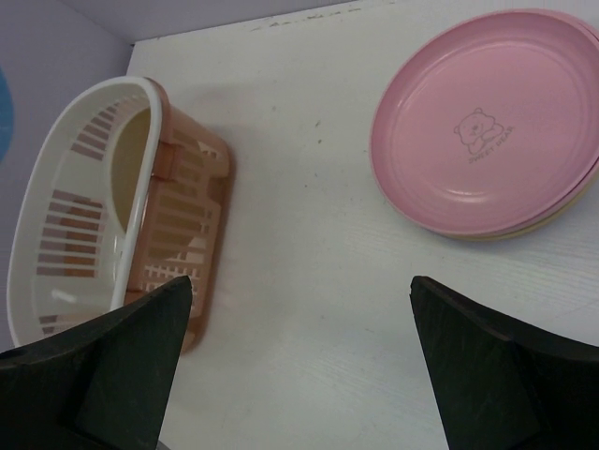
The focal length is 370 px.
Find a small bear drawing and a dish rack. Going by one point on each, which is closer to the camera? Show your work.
Small bear drawing: pixel (477, 128), depth ≈ 33.9 cm
Dish rack: pixel (81, 262), depth ≈ 68.7 cm
Comparison: 33.9 < 68.7
Closer to the camera: small bear drawing
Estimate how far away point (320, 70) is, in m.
0.52
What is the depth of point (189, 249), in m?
0.52
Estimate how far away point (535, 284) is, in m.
0.34
